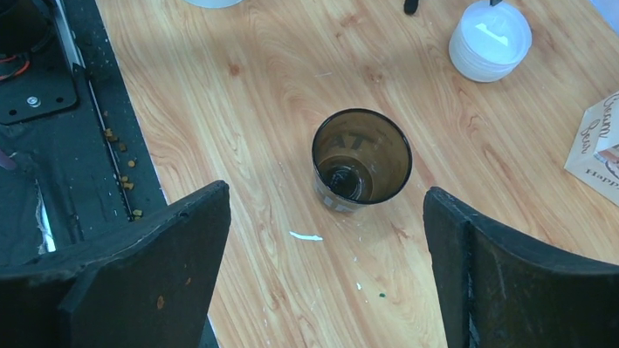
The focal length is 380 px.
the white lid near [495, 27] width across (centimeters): 9
